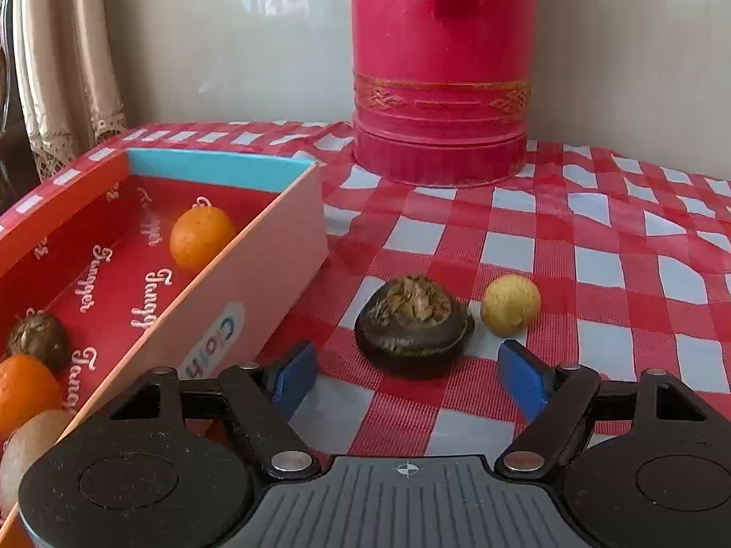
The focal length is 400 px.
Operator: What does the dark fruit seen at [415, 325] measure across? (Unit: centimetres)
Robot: 4.2
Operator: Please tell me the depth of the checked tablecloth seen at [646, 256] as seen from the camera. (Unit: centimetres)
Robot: 21.2
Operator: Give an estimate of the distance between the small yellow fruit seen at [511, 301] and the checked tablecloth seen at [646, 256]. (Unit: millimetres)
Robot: 117
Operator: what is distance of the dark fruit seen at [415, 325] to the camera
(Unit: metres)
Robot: 0.147
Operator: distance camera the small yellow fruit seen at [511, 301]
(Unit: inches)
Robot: 6.4
